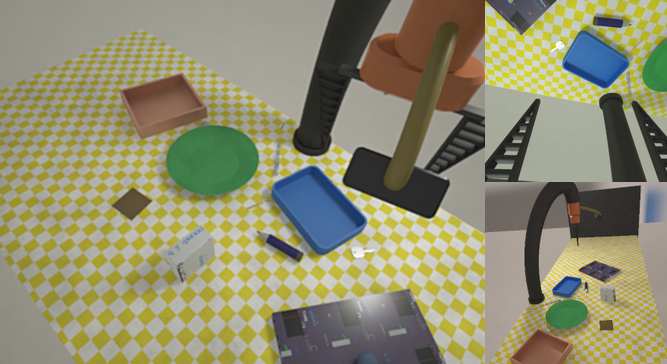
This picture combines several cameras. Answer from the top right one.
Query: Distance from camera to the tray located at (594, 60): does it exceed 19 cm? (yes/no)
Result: yes
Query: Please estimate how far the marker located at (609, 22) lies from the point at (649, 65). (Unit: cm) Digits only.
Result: 18.4
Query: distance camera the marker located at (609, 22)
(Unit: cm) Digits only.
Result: 32.6
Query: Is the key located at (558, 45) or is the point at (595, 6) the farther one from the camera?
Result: key located at (558, 45)
